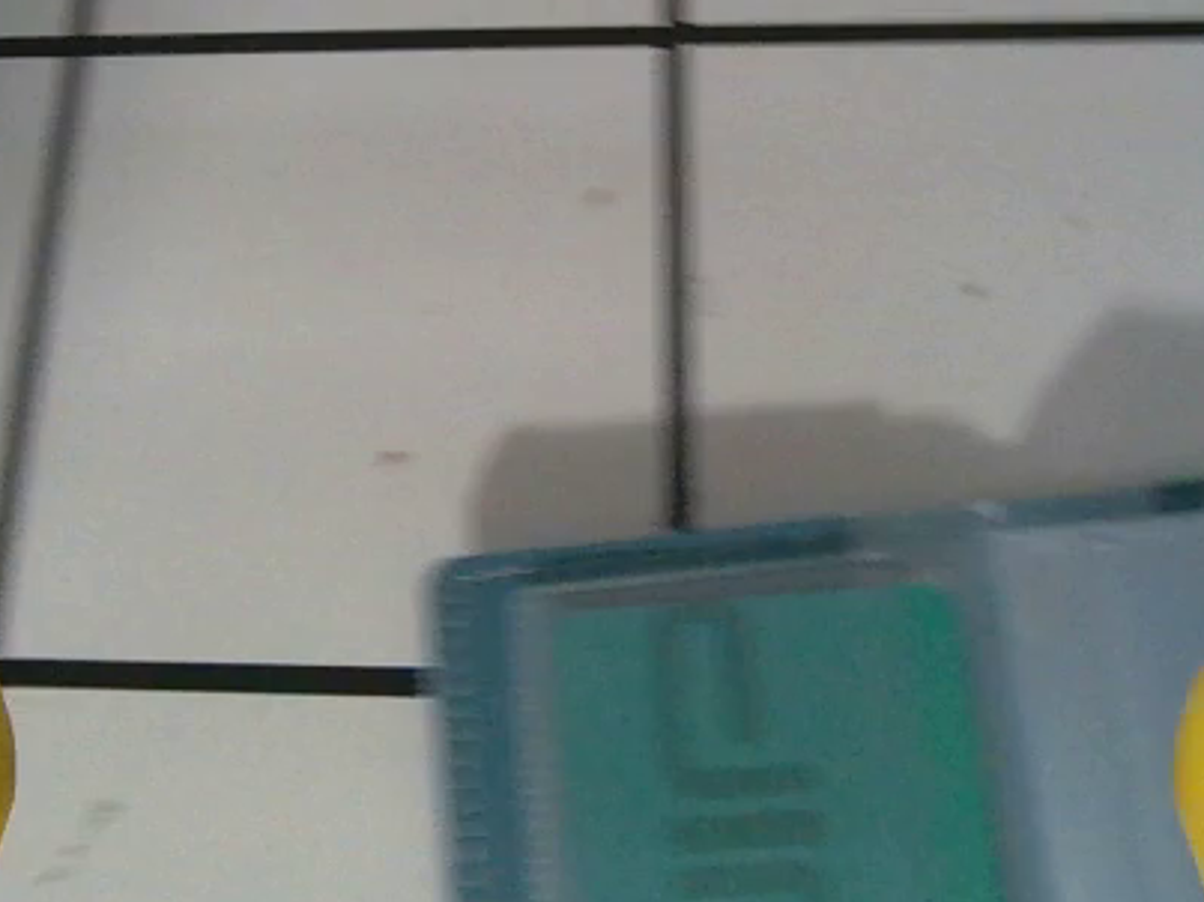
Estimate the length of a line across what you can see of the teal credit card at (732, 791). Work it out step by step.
Physical size: about 5.9 cm
Edge pixels: (535, 801), (983, 779)
Apparent size = sqrt((983 - 535)^2 + (801 - 779)^2) = 449 px
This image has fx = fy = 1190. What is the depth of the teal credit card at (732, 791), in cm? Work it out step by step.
Distance = focal length * physical size / apparent size = 1190 * 5.9 / 449 = 15.6 cm
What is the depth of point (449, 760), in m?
0.16
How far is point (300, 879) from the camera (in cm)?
15.8
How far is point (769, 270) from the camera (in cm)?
17.9
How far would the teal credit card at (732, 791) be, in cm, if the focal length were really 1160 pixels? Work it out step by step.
Distance = focal length * physical size / apparent size = 1160 * 5.9 / 449 = 15.2 cm
